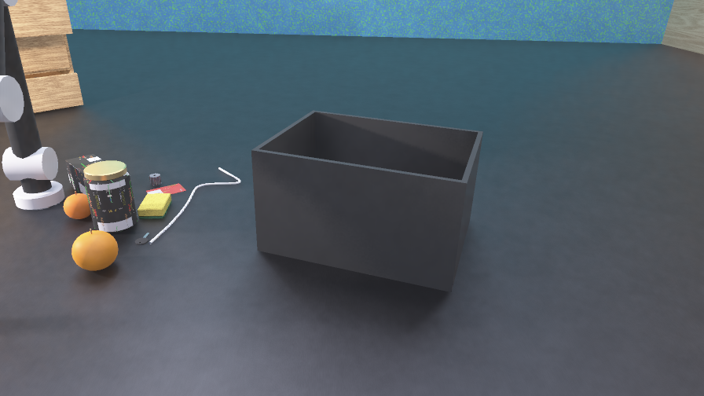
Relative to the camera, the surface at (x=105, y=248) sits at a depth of 36.0 inches.
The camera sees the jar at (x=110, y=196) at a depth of 40.5 inches.
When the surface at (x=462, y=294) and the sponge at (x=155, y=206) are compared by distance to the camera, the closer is the surface at (x=462, y=294).
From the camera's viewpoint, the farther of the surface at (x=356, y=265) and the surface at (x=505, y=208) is the surface at (x=505, y=208).
